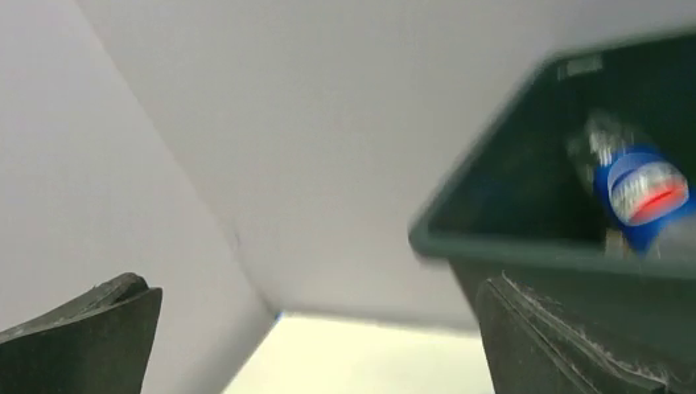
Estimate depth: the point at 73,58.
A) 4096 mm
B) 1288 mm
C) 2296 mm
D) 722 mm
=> D
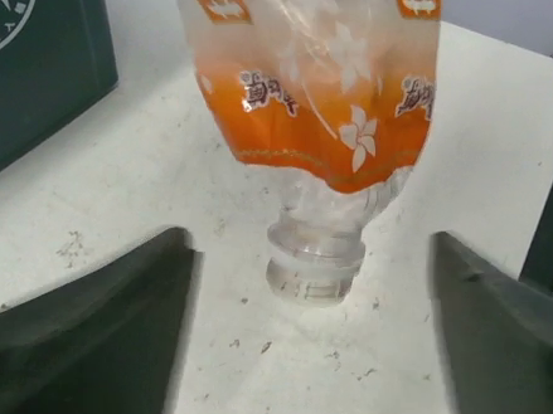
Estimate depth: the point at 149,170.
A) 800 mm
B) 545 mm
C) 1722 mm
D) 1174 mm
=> B
